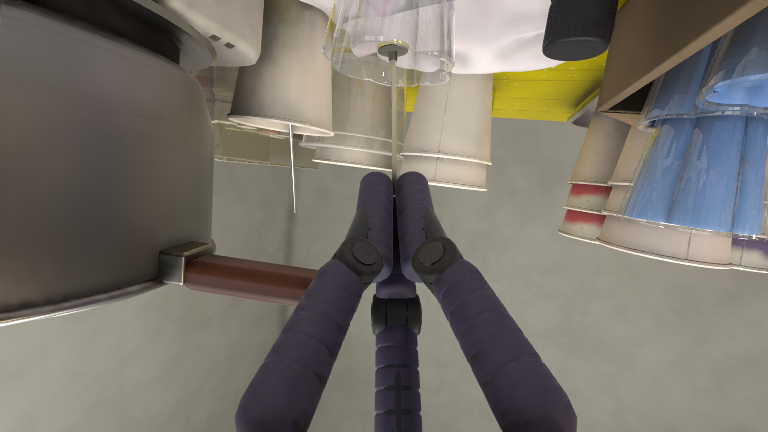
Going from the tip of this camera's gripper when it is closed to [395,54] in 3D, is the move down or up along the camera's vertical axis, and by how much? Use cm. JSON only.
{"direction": "up", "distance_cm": 5.9}

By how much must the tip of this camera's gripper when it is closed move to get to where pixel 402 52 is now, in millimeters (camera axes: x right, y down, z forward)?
(3, -61, -4)

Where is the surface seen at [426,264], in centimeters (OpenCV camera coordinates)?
(1.2, 1.3, 8.8)

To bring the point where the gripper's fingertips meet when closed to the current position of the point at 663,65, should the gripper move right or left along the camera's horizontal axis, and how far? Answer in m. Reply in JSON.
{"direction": "right", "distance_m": 0.095}

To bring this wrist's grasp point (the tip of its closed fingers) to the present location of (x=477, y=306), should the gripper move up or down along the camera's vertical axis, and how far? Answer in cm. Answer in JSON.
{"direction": "down", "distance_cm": 2.5}

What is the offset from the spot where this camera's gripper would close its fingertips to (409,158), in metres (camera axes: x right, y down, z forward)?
(0.016, -0.042, 0.127)

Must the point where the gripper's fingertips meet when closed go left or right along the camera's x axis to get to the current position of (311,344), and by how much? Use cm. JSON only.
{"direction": "left", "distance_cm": 1.9}

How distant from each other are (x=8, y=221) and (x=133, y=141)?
0.043 meters

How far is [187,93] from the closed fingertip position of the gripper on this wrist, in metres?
0.112

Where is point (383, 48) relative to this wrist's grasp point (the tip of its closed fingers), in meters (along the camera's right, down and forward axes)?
(-0.004, -0.060, -0.007)

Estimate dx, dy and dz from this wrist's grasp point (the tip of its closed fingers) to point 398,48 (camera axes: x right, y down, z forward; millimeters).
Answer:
(1, -60, -7)

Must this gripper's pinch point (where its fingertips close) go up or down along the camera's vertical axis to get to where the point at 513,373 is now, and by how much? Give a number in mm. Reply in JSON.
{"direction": "down", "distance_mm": 33}

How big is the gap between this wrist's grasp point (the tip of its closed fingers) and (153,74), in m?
0.112

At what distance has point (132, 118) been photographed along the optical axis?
120mm

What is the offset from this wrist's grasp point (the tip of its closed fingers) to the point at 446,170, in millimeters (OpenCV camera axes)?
(42, -30, 109)

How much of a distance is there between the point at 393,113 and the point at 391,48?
0.078 ft

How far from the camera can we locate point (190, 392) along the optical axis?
1.246 meters

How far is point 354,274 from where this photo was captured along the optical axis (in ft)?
0.279

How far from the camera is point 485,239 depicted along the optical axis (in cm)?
139.9
